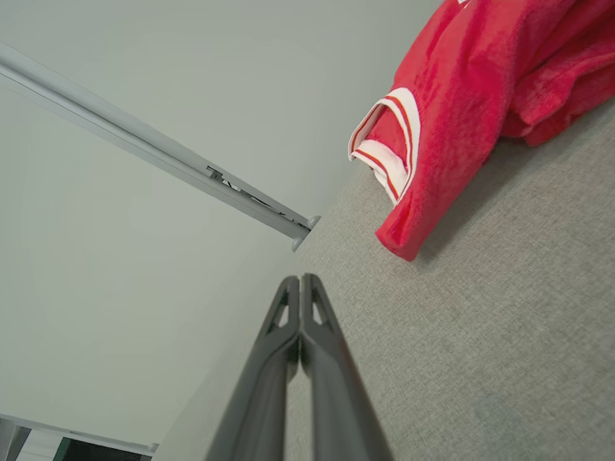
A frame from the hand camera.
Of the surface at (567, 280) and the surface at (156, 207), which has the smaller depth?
surface at (567, 280)

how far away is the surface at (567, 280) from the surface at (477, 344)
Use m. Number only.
0.054

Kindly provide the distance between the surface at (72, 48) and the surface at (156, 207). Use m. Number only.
0.321

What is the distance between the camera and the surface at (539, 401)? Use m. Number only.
0.136

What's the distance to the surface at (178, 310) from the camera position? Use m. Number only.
0.841

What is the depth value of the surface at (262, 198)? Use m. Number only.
0.730

